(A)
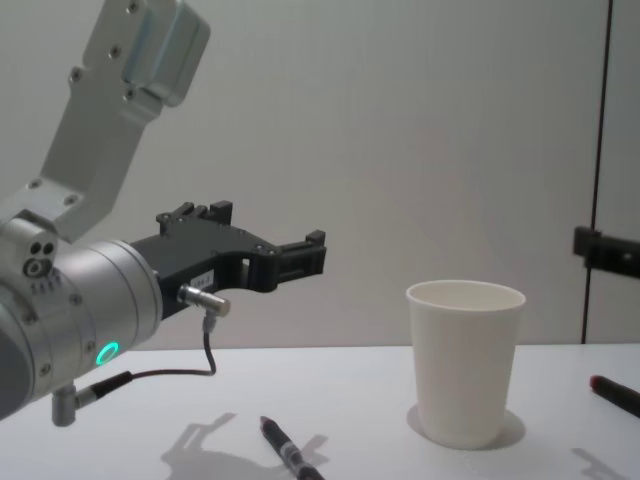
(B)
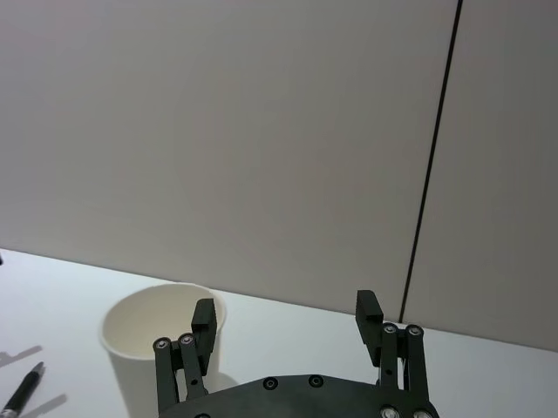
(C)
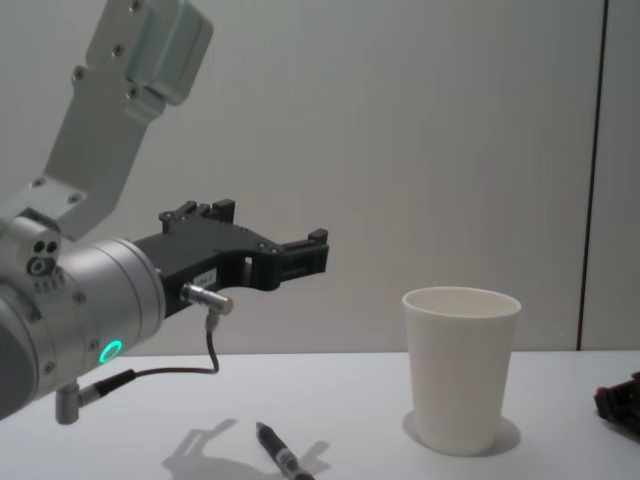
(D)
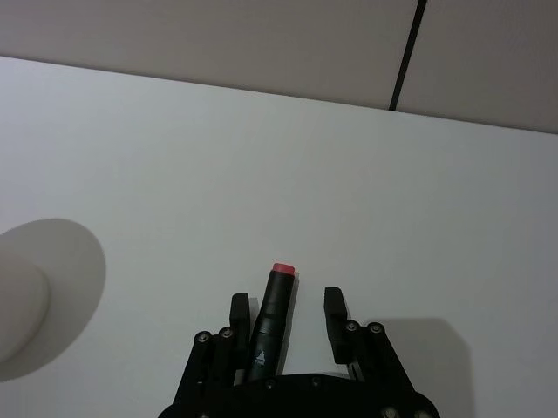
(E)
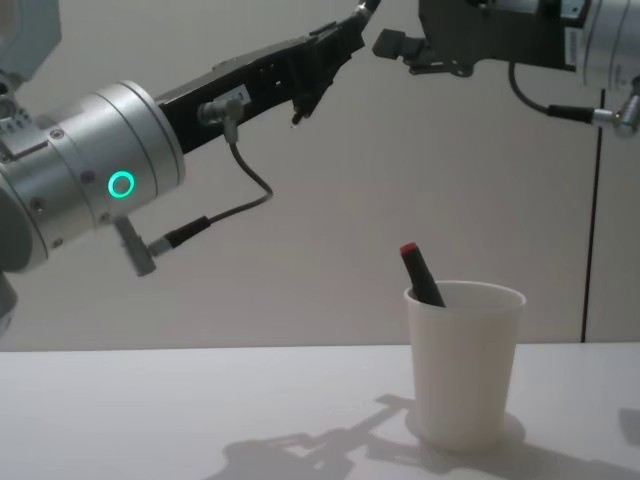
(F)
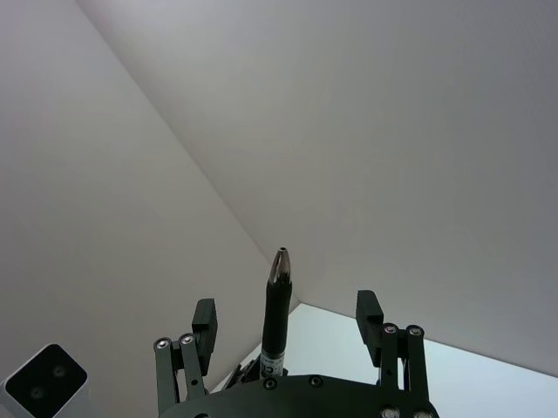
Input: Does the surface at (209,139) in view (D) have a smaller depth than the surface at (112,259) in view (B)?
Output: yes
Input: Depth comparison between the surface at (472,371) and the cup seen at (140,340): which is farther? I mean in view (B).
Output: the surface at (472,371)
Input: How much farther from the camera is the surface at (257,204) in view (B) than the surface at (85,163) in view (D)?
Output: 18.9 cm
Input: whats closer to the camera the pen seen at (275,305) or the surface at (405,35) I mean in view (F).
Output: the pen seen at (275,305)
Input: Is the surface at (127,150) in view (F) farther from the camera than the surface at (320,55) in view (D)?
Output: yes
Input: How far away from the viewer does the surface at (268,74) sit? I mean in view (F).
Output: 43.0 cm
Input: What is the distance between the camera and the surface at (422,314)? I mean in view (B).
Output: 42.0 cm
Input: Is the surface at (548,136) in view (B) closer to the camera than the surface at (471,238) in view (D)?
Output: no
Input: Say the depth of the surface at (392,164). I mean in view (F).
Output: 36.5 cm
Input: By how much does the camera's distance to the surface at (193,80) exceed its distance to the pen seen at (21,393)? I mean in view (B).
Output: 9.2 cm
